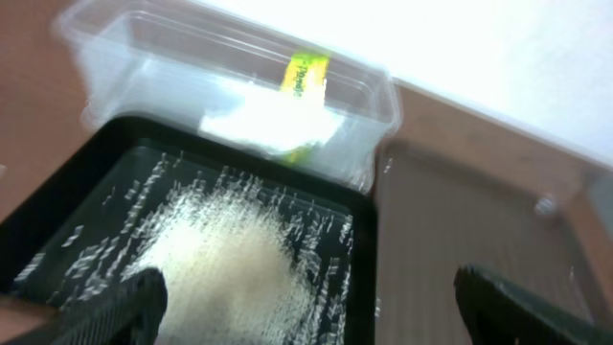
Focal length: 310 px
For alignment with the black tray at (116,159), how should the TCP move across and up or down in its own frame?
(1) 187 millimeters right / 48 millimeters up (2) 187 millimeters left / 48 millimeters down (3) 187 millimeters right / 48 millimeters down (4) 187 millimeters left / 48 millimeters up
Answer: 2
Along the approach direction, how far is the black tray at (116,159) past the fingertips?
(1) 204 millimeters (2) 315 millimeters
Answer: 1
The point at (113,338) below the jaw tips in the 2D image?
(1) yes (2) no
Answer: 1
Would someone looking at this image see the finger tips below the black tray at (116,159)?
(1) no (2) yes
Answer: 2
